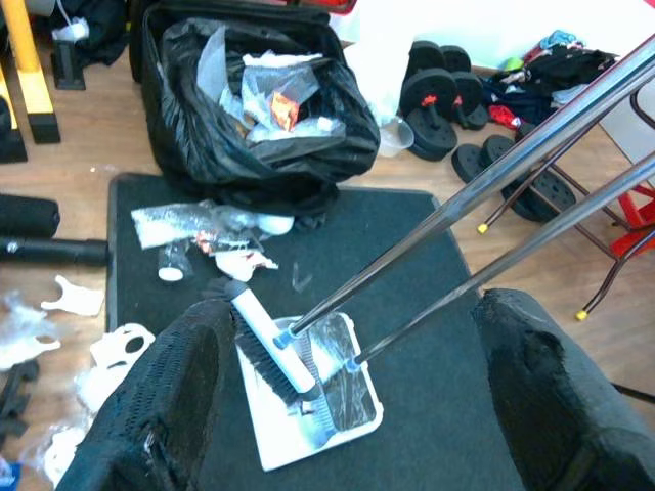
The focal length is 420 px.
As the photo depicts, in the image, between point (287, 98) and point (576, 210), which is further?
point (287, 98)

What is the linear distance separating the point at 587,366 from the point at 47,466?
0.758m

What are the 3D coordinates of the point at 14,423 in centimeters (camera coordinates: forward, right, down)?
(60.0, -46.4, 26.3)

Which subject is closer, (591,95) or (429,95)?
(591,95)

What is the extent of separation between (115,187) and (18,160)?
0.188m

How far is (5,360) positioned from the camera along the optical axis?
64.5cm

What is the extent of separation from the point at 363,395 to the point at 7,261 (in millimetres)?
696

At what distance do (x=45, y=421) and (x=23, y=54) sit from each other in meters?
0.771

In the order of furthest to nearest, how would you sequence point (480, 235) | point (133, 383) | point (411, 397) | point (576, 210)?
point (480, 235), point (411, 397), point (576, 210), point (133, 383)

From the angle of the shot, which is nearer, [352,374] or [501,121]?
[352,374]

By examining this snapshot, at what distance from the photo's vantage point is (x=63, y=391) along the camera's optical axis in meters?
0.661

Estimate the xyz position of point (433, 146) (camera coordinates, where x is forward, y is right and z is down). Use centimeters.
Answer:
(138.6, 33.3, -32.4)

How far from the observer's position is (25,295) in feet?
2.362

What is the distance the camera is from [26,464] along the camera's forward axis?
59.2 centimetres

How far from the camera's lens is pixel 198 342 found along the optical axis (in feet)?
0.257

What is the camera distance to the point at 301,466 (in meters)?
0.766

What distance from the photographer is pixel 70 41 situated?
1015 millimetres

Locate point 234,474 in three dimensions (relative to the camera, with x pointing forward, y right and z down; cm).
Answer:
(71.8, -17.2, 40.2)

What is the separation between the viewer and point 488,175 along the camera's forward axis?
34.5 centimetres

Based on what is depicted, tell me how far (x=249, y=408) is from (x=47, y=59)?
97.3 cm

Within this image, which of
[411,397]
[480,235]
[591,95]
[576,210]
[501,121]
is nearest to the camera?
[591,95]

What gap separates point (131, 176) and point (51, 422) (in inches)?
20.69

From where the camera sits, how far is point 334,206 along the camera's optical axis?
1.124m
